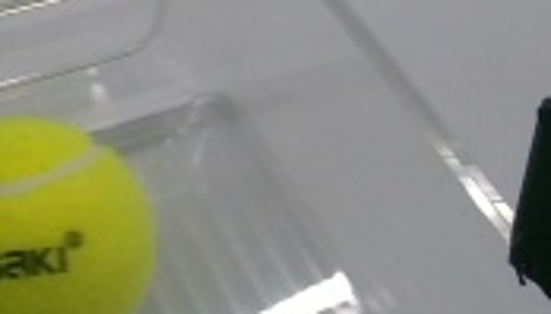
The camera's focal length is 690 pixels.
Guess how far the surface at (x=147, y=23) is from the lens. In cm, please.
Answer: 27.1 cm
If I'm looking through this camera, how far away is the surface at (x=416, y=90)? In cm, please.
Answer: 28.6 cm
Need to know how much deeper the surface at (x=125, y=157) is than the surface at (x=543, y=169). In cm, please.
Answer: 13.4 cm
Seen from the camera, which is farther off, the surface at (x=64, y=61) or the surface at (x=482, y=20)?
Answer: the surface at (x=482, y=20)
Distance between the surface at (x=416, y=90) and the surface at (x=64, y=61) please
In cm, please.
Answer: 13.9 cm
From this vantage point, how far off is the surface at (x=524, y=49)? In cm, please.
Answer: 31.7 cm
Could you tell me how far apart the surface at (x=482, y=20) and the surface at (x=524, y=49) really are? In cm, please.
Answer: 2.2 cm
